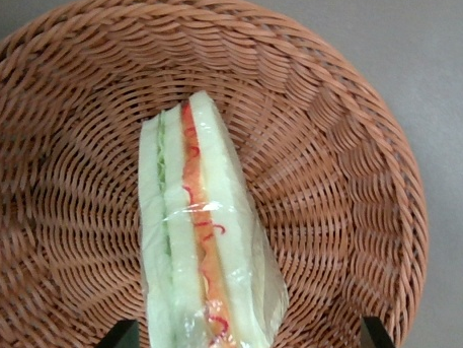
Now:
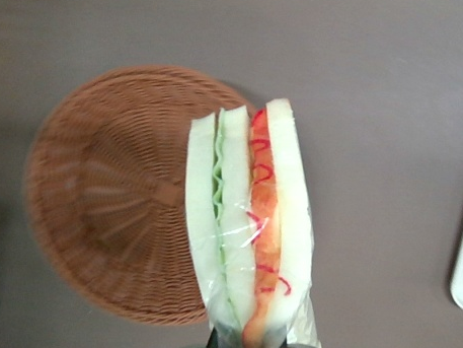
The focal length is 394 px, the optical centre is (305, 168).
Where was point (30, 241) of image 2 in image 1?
out of view
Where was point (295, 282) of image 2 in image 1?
moved
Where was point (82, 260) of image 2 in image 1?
[5, 303]
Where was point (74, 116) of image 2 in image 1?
[65, 49]
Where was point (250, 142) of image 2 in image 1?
moved
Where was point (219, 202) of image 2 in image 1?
moved
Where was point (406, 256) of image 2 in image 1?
out of view
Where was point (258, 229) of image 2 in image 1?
moved
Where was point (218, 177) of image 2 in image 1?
moved
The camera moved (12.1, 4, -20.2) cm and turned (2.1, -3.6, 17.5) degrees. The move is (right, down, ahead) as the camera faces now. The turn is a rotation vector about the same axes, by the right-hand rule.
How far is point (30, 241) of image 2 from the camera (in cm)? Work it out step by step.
In image 1: out of view, so can't triangulate
Depth ≈ 49.0 cm
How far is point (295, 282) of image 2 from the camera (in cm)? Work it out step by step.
In image 1: it moved, so can't triangulate
Depth ≈ 13.0 cm
